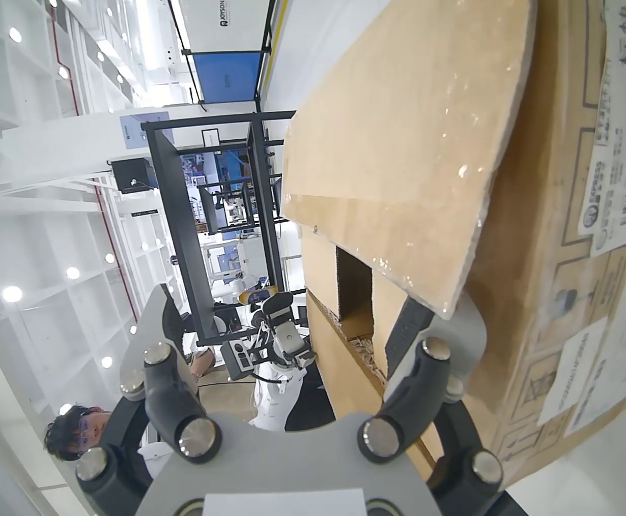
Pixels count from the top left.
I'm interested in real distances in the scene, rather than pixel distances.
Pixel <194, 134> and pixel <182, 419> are 431 cm apart.
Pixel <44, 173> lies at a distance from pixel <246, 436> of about 552 cm.
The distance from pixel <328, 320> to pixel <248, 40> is 372 cm.
